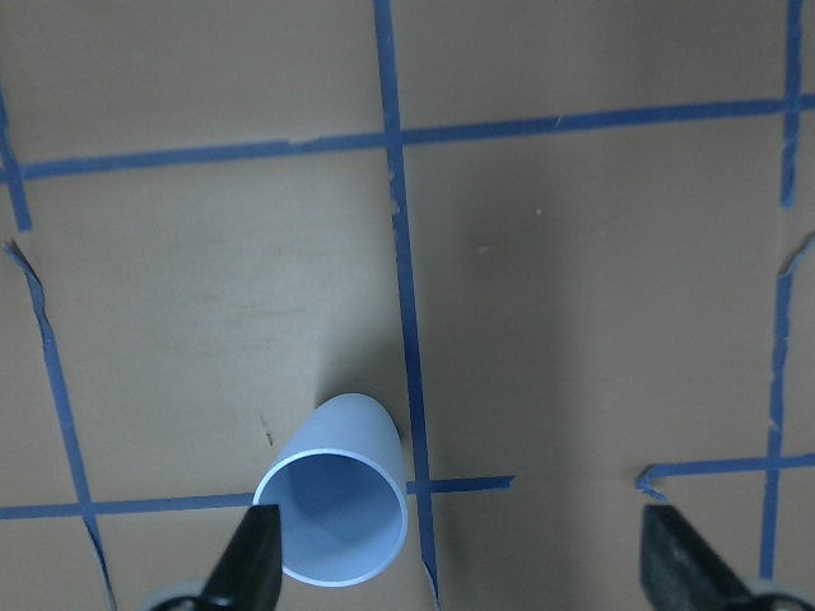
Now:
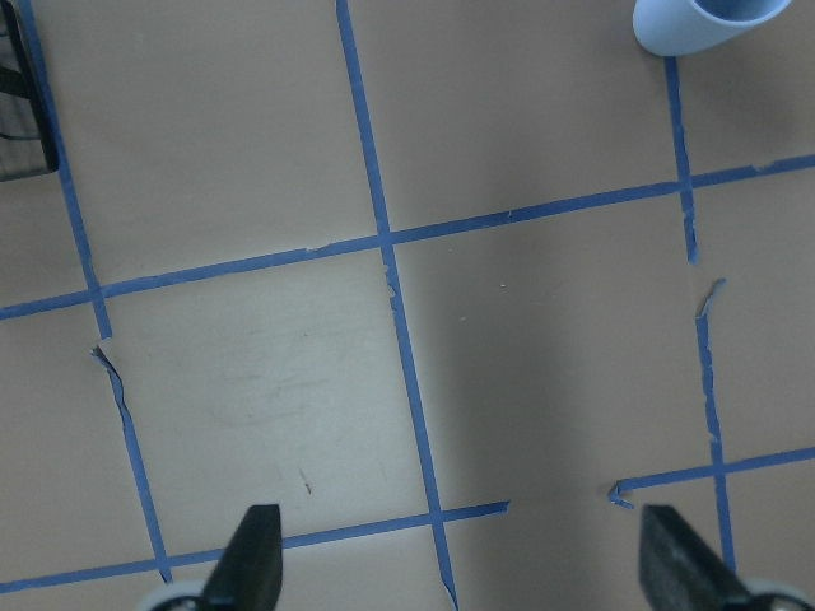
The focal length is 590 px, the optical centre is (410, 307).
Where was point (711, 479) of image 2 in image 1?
[762, 473]
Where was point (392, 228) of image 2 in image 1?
[404, 124]
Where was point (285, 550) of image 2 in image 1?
[238, 508]
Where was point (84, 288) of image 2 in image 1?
[0, 164]
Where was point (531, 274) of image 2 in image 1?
[577, 201]
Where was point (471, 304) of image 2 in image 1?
[495, 233]
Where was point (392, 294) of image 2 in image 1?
[396, 210]
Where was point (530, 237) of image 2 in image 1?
[582, 152]
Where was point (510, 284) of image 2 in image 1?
[547, 211]
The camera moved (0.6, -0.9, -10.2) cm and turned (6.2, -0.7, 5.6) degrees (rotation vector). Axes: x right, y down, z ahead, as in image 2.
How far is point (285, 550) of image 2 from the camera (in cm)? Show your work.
Match in image 1: (238, 508)
Lens distortion: small
Without the rotation = (238, 508) rotated by (-6.2, 0.7, -5.6) degrees = (263, 598)
Parallax in y = 598 − 550 = 48 px
Pixels from centre = 598 − 307 = 291 px
Depth = (focal length × move down − pixels from centre × move ahead) ÷ parallax = (590 × (-0.9) − 291 × (-10.2)) ÷ 48 = (-531 − (-2968.2)) ÷ 48 = 2437.2 ÷ 48 = 50.8 cm
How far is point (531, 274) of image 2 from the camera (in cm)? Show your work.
Match in image 1: (577, 201)
Lens distortion: small
Without the rotation = (577, 201) rotated by (-6.2, 0.7, -5.6) degrees = (574, 250)
Parallax in x = 574 − 531 = 43 px
Pixels from centre = 574 − 410 = 164 px
Depth = (focal length × move right − pixels from centre × move ahead) ÷ parallax = (590 × 0.6 − 164 × (-10.2)) ÷ 43 = (354 − (-1672.8)) ÷ 43 = 2026.8 ÷ 43 = 47.1 cm
